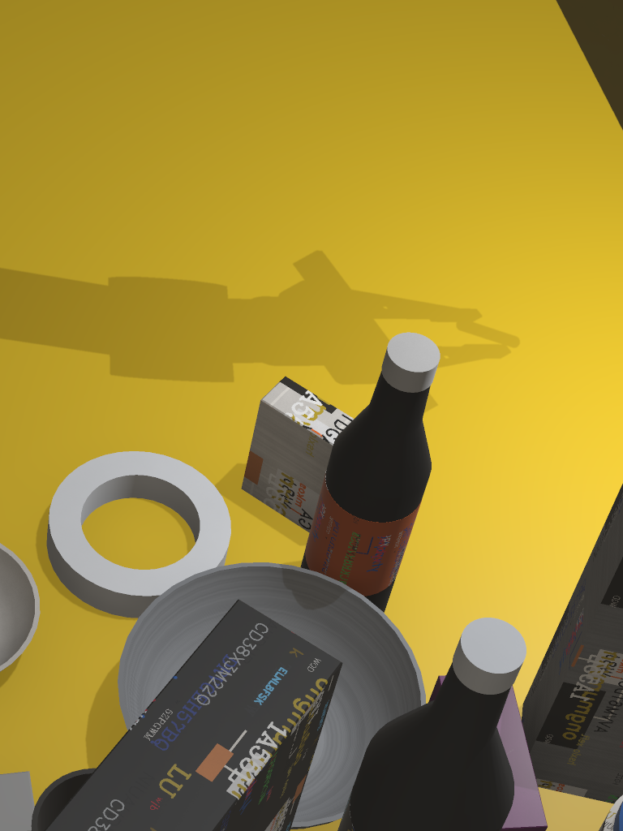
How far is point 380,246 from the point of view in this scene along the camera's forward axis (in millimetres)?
1456

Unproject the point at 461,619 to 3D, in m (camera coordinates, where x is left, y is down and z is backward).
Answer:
(-0.097, 0.132, -1.237)

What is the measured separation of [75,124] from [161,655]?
0.51 metres

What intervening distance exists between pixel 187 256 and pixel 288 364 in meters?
0.12

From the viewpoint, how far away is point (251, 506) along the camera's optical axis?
1.27 meters

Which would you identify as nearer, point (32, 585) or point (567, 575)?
point (32, 585)

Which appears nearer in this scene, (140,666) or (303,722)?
(303,722)

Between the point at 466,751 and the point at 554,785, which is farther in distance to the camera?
the point at 554,785

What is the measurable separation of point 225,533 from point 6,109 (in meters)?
0.45

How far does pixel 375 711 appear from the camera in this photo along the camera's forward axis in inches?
45.44

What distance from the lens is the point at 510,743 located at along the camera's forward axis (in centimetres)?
110.9

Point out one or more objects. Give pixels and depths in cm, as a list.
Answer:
- bottle (376, 477): 110.6 cm

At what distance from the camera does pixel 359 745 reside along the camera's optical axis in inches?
45.14

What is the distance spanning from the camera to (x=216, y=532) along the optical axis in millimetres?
1220

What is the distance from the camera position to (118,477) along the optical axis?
1.24m

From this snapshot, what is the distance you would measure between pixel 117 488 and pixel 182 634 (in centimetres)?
12.9

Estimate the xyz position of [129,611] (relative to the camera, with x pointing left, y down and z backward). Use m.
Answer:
(0.113, 0.122, -1.190)

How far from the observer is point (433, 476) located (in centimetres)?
131.3
